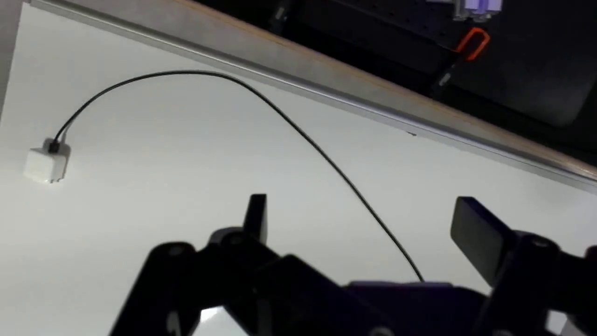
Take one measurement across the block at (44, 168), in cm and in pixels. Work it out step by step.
True span ≈ 4.8 cm
Opposite edges: (41, 182), (48, 152)
Span in the image = sqrt((48 - 41)^2 + (182 - 152)^2) = 31 px
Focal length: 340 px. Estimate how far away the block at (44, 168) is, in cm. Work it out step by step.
Depth = focal length * true span / span in the image = 340 * 4.8 / 31 = 52.6 cm
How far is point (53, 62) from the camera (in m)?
0.520
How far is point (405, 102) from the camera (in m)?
0.482
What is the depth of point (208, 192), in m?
0.517
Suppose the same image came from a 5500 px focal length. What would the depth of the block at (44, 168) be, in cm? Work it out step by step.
Depth = focal length * true span / span in the image = 5500 * 4.8 / 31 = 851.6 cm
